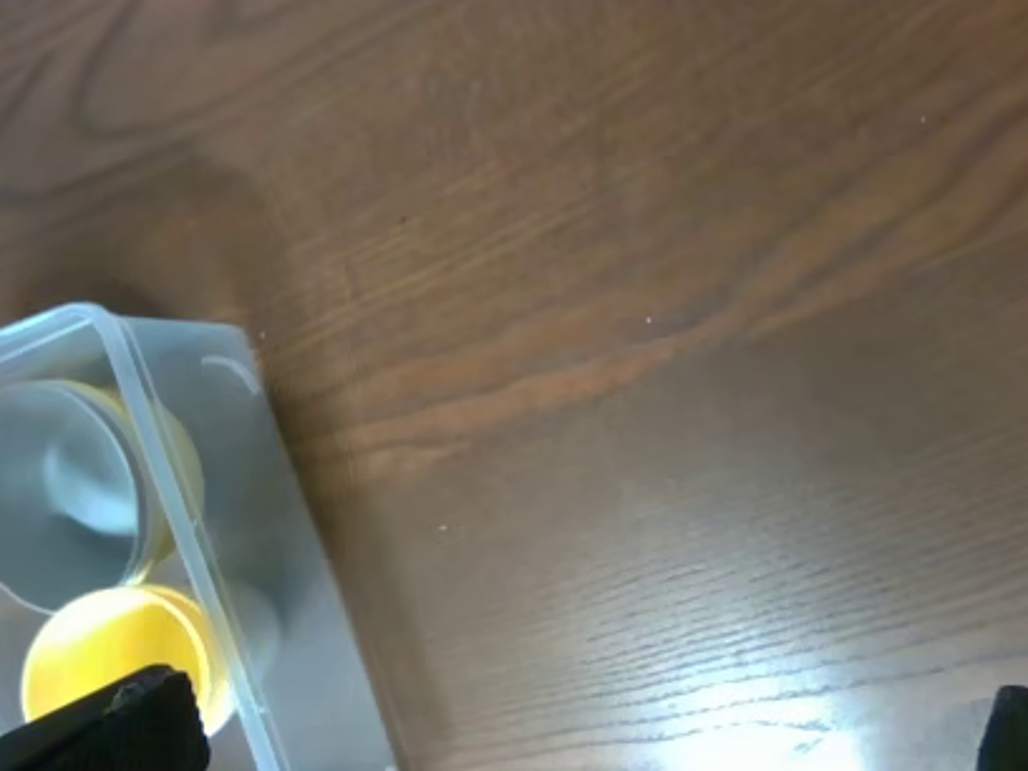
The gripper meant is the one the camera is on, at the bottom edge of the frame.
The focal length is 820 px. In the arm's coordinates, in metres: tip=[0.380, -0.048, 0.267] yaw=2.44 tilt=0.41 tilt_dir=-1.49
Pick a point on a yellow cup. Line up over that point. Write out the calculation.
Yellow cup: at (124, 628)
Going straight down, the gripper lands at: (769, 441)
Offset right in the picture ~ -0.270 m
Offset up in the picture ~ -0.085 m
Picture right, in the arm's axes = (cos(yaw), sin(yaw)) = (cos(2.44), sin(2.44)) = (-0.764, 0.645)
Picture up, in the arm's axes = (-sin(yaw), cos(yaw)) = (-0.645, -0.764)
Move = offset right * picture right + offset up * picture up = -0.270 * (-0.764, 0.645) + (-0.085) * (-0.645, -0.764) = (0.261, -0.109) m
Target = tip + move = (0.380, -0.048) + (0.261, -0.109) = (0.641, -0.157) m
Distance to move = sqrt(0.261**2 + (-0.109)**2) = 0.283 m
Lined up before the move (within 0.02 m)? 0.283 >= 0.02, so no
